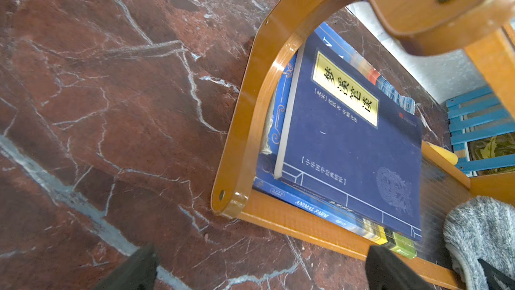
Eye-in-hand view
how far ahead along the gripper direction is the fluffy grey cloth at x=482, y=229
6.0 inches.
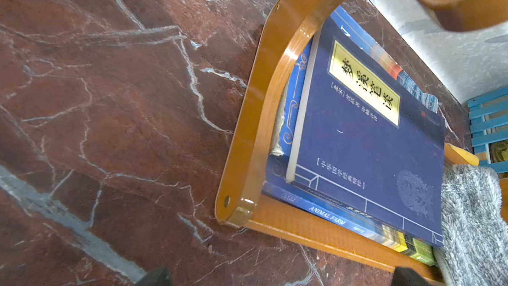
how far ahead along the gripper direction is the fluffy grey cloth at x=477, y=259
3.8 inches.
